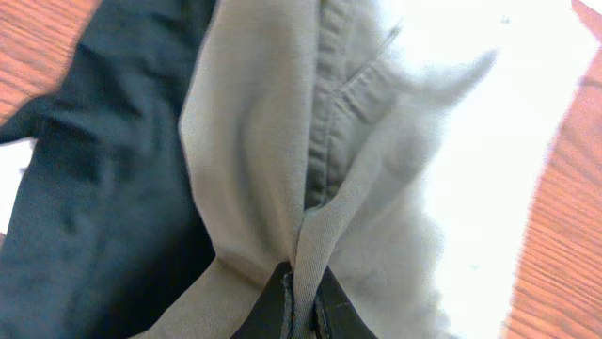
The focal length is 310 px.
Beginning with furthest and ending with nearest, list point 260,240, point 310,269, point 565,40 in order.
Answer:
point 565,40, point 260,240, point 310,269

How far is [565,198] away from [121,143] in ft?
1.118

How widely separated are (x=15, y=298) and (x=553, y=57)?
39.2 cm

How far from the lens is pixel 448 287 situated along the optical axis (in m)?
0.203

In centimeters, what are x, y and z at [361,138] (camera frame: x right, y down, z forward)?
(3.7, -2.0, 19.4)

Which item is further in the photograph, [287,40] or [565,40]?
[565,40]

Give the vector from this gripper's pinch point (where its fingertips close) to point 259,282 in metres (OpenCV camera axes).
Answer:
(-0.022, 0.023, 0.060)

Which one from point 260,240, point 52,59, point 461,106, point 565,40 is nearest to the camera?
point 260,240

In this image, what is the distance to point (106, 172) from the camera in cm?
15.8

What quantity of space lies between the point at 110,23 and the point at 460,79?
222mm

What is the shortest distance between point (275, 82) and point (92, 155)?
103 millimetres

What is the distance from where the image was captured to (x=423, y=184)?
0.653 feet

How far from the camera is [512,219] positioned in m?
0.234

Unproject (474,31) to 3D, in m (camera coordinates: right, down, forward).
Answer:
(0.122, -0.099, 0.216)

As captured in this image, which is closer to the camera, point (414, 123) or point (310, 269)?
point (310, 269)

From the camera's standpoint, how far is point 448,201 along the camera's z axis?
0.206 metres

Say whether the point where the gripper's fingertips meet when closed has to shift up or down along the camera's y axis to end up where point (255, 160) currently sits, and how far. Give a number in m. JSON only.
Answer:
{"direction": "up", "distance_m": 0.039}

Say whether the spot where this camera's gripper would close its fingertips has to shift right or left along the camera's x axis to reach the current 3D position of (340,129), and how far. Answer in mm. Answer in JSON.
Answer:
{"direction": "right", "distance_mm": 24}

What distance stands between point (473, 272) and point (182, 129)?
21.5 centimetres

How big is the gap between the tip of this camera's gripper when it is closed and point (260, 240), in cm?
6.3

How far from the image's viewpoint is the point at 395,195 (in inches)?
7.62

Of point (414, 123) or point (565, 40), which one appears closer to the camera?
point (414, 123)

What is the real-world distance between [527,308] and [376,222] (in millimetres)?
171

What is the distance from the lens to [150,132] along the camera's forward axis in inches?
6.50

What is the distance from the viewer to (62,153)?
15.4 centimetres

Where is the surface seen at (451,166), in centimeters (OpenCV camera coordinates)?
(10.0, -0.3, 20.7)

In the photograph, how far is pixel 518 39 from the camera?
229mm
